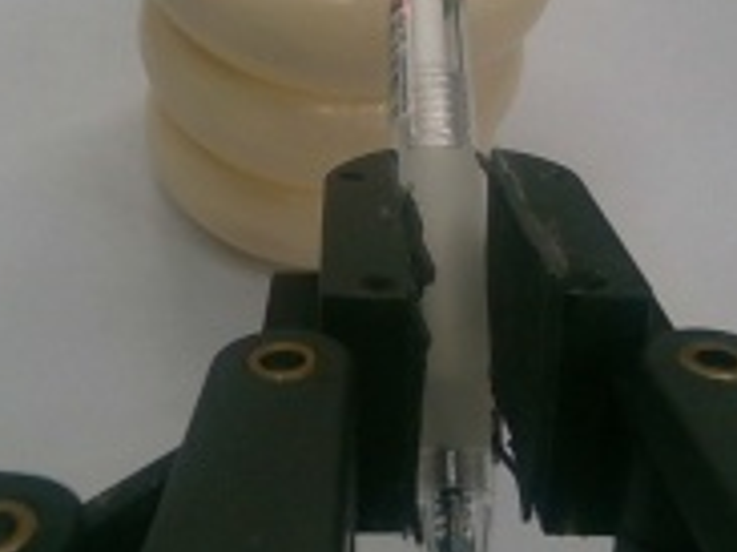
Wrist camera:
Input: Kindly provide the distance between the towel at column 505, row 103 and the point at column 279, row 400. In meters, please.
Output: I don't see any towel in this image.
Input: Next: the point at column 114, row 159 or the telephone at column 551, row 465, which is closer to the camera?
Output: I can't spot any telephone.
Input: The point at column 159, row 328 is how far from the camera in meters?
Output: I'd say 0.228 m.
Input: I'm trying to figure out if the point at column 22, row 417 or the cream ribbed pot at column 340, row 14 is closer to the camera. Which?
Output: I'd say the cream ribbed pot at column 340, row 14.
